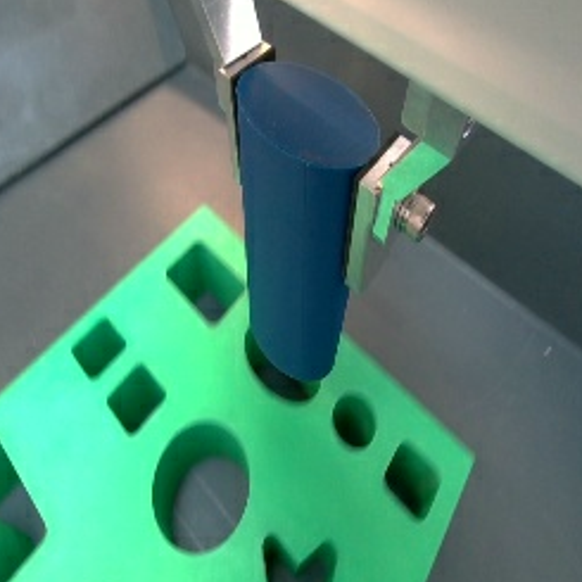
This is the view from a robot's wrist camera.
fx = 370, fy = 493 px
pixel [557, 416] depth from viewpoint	28.6 cm
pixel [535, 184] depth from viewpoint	27.6 cm
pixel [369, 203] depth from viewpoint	11.6 cm
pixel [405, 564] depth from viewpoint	19.1 cm
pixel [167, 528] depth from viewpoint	22.0 cm
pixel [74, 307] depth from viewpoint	30.5 cm
